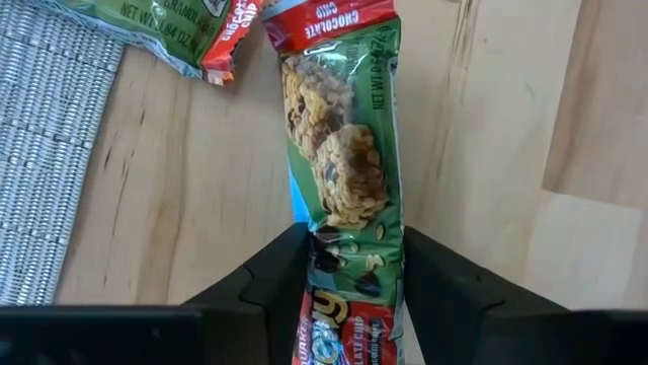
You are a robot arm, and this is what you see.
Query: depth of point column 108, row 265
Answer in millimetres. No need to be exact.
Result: Approx. 100 millimetres.
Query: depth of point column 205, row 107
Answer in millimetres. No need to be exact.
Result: Approx. 100 millimetres.
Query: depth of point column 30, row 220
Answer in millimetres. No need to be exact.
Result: Approx. 96 millimetres.
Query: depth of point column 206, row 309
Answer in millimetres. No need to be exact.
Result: Approx. 36 millimetres.
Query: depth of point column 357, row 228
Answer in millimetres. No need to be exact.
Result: Approx. 86 millimetres.
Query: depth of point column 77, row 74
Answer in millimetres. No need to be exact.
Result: Approx. 95 millimetres.
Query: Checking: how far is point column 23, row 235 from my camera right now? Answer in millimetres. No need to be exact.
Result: Approx. 96 millimetres.
